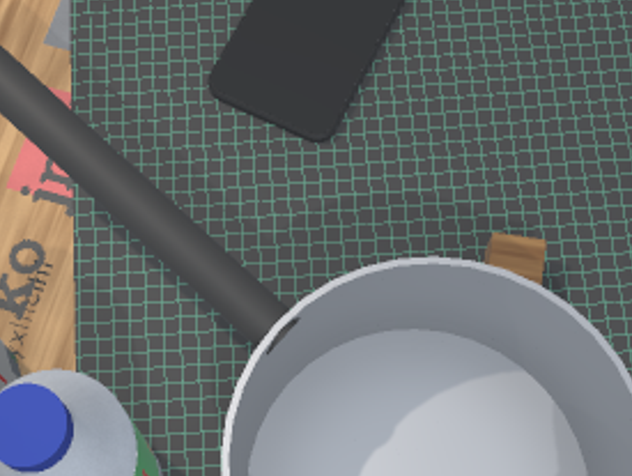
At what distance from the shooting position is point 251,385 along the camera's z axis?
0.495m

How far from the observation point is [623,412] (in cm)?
49.4

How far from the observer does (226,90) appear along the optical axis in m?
0.621

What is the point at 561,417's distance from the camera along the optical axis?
0.568 meters

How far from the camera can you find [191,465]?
22.15 inches

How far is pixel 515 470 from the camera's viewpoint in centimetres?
56.0

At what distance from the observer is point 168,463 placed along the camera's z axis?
1.847ft
